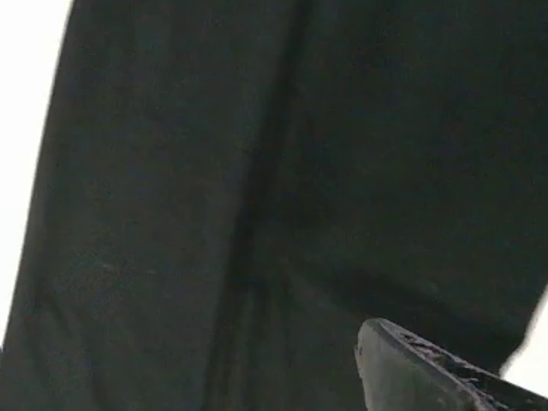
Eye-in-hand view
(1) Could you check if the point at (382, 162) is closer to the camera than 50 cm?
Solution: Yes.
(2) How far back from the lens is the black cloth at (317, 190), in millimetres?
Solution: About 284 mm.
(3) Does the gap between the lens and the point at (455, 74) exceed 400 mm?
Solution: No.
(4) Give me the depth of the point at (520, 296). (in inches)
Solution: About 10.2 in.
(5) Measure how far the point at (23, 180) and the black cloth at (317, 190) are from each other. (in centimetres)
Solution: About 16.8 cm.
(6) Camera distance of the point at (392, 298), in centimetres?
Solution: About 27.5 cm.
